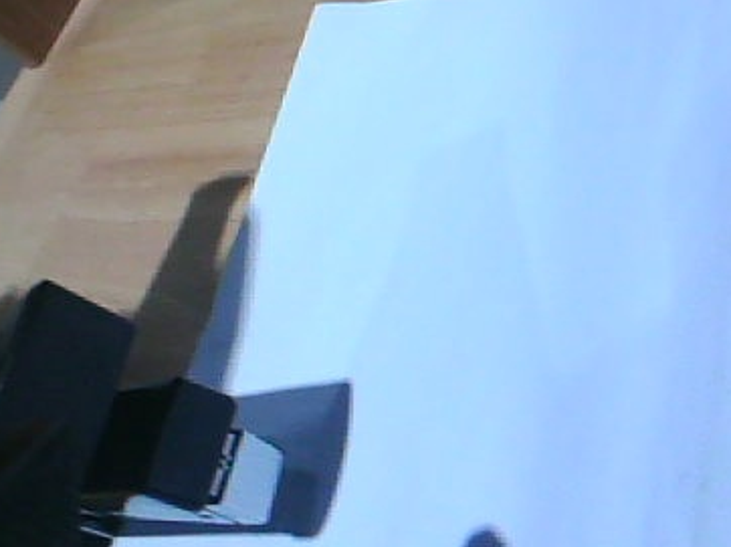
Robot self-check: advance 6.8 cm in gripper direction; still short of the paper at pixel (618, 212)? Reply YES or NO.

YES

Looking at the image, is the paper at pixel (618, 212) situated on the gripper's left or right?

right

